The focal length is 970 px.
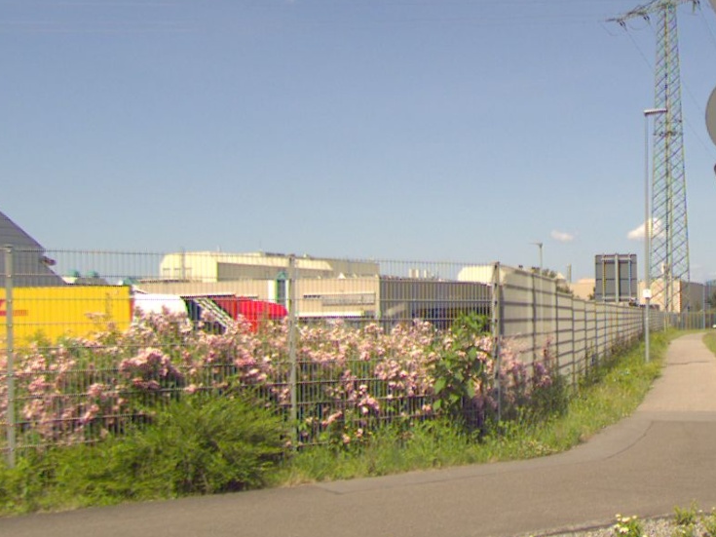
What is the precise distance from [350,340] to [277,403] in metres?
1.72

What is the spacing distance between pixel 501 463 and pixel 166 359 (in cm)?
332

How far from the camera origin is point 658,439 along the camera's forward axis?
446 inches

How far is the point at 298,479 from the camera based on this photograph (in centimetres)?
876

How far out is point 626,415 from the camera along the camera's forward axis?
48.5ft

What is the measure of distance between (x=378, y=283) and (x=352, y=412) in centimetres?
133

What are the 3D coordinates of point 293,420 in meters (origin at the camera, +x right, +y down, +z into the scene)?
(-0.59, 1.39, 9.35)

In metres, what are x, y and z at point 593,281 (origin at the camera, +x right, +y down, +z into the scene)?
(11.67, 0.55, 46.70)

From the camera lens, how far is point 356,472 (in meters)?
9.13

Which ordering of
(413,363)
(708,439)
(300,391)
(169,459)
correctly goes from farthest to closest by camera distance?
(708,439), (413,363), (300,391), (169,459)

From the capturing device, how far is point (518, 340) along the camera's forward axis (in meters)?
12.1

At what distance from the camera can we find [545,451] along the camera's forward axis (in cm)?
1041

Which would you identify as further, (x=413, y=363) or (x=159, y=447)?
(x=413, y=363)

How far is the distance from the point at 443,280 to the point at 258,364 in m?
2.22

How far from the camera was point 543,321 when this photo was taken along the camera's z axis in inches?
561

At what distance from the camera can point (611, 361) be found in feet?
84.9

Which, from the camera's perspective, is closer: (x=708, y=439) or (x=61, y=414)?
(x=61, y=414)

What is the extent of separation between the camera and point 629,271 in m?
46.6

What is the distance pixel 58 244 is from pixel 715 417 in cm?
987

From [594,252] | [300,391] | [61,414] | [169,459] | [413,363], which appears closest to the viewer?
[169,459]

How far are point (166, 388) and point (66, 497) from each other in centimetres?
145

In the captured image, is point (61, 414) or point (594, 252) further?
point (594, 252)

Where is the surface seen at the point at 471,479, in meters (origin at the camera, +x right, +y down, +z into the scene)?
(1.03, 1.82, 8.54)
